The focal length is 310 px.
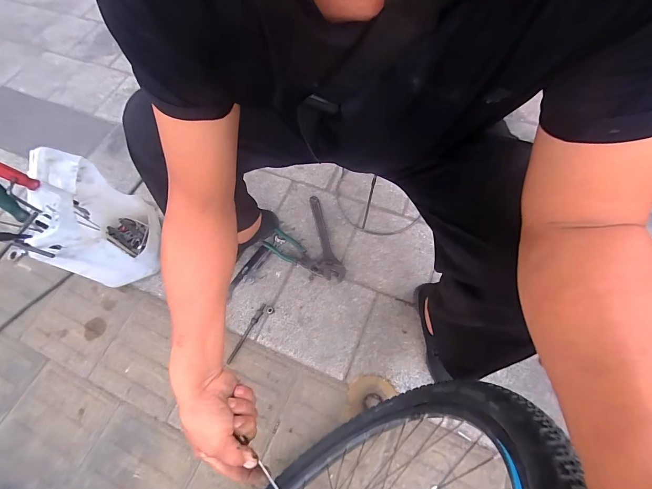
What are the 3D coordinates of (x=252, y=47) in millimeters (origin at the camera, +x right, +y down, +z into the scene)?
(-58, -155, 242)

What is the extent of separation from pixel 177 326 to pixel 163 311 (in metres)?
0.522

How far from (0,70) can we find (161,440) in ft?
5.643

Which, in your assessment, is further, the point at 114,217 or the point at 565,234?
the point at 114,217

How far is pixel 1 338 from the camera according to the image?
0.831 metres

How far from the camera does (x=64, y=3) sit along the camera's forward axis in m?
1.324

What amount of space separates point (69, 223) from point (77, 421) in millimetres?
498

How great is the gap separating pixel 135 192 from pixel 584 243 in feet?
3.806

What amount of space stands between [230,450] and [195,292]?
0.197 m

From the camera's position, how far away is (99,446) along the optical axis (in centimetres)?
71.8

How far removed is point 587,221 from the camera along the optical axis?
9.98 inches

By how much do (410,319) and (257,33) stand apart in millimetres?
739

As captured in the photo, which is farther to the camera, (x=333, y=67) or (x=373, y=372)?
(x=373, y=372)

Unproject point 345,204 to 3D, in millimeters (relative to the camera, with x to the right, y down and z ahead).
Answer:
(60, -125, 958)

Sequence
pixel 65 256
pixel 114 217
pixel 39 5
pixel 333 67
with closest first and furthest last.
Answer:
pixel 333 67, pixel 65 256, pixel 114 217, pixel 39 5

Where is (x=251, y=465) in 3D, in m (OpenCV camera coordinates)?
(-0.095, 0.281, 0.393)

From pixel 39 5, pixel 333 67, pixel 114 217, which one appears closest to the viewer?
pixel 333 67

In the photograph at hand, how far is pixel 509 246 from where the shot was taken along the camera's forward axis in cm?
36.4

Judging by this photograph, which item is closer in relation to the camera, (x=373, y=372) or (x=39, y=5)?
(x=373, y=372)

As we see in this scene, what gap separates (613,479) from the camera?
6.90 inches

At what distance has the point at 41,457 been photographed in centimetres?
71.0

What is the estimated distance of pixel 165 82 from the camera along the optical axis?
26.9cm

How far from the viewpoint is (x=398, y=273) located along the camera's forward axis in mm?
877
